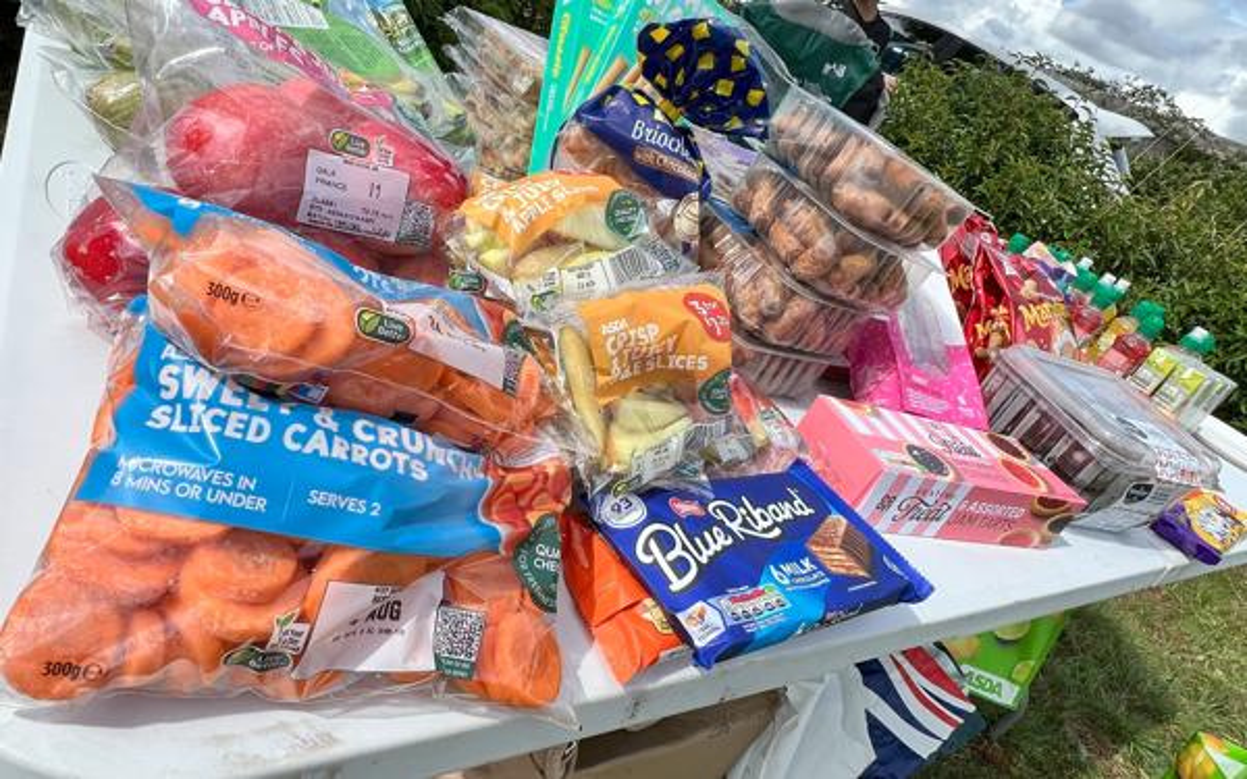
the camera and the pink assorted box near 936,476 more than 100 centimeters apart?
No.

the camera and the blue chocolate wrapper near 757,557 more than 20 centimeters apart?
Yes.

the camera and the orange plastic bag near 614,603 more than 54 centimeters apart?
No.

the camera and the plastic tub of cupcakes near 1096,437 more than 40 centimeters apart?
Yes.

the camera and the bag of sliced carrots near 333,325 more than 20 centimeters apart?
Yes.

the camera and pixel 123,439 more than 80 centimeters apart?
No.

